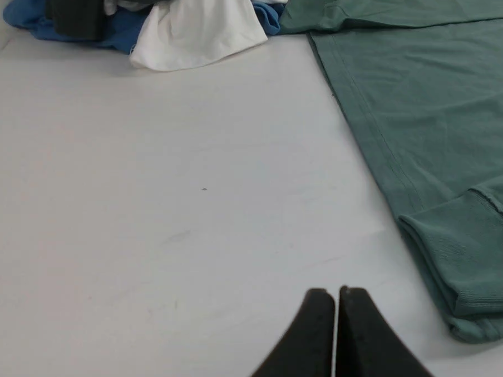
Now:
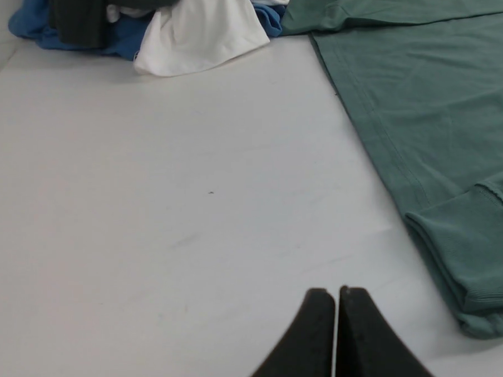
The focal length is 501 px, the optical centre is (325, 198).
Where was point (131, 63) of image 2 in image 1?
[127, 56]
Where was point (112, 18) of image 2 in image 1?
[109, 11]
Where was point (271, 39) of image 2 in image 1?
[269, 37]
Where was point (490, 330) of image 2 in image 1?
[480, 334]
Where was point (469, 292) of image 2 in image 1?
[460, 296]
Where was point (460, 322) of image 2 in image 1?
[450, 326]
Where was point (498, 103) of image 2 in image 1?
[494, 108]
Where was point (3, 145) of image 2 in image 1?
out of view
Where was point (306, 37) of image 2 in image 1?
[304, 36]
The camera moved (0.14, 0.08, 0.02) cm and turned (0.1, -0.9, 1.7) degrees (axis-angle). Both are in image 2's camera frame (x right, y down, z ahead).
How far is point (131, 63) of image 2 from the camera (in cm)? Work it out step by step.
Match in image 1: (127, 56)
Lens distortion: small
With the camera's turn undone = (127, 56) rotated by (-0.1, 0.9, -1.7) degrees = (132, 64)
Shift in x = 132 − 131 = 1 px, too small to triangulate
Depth by eye ≈ 57.2 cm
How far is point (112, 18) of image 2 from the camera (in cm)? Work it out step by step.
Match in image 1: (109, 11)
Lens distortion: small
With the camera's turn undone = (109, 11) rotated by (-0.1, 0.9, -1.7) degrees = (113, 20)
Shift in y = 20 − 18 = 2 px, too small to triangulate
Depth by eye ≈ 56.7 cm
